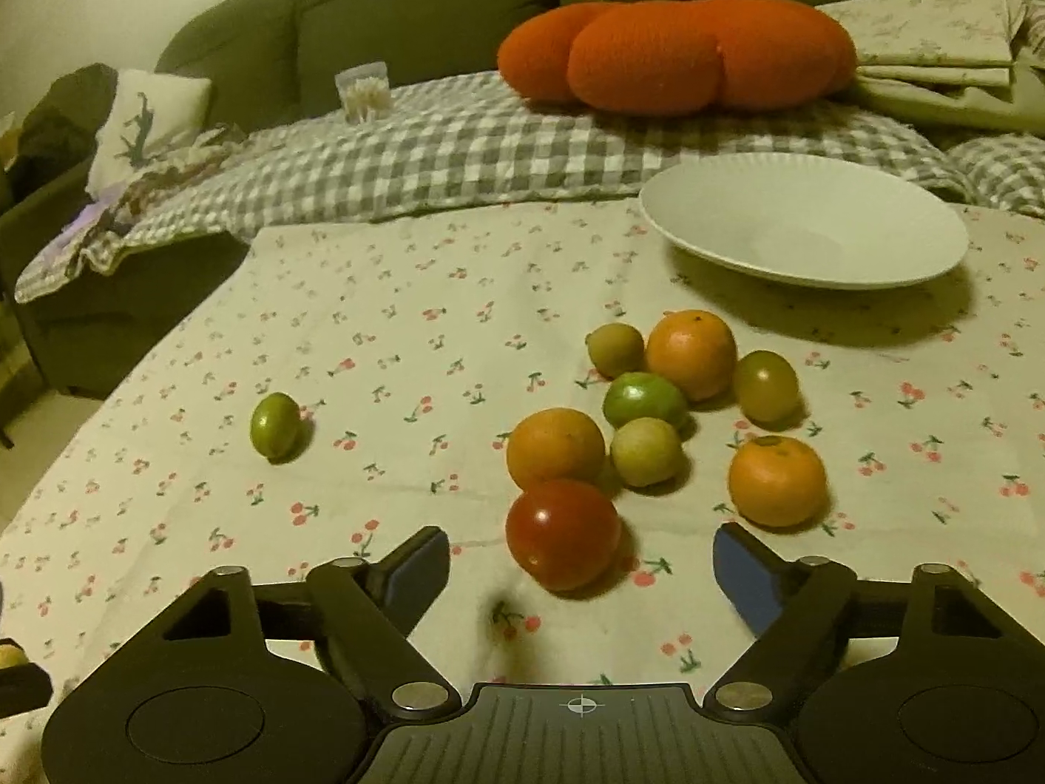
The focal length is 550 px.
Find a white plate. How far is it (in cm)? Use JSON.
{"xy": [803, 218], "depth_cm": 36.7}
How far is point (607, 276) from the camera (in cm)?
34.0
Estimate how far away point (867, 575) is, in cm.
16.7
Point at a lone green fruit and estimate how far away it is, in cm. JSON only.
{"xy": [274, 425], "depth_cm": 24.8}
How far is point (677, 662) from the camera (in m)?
0.157
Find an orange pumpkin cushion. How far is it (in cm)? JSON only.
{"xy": [672, 54], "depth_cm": 37.6}
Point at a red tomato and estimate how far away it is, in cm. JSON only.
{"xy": [563, 532], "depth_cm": 17.2}
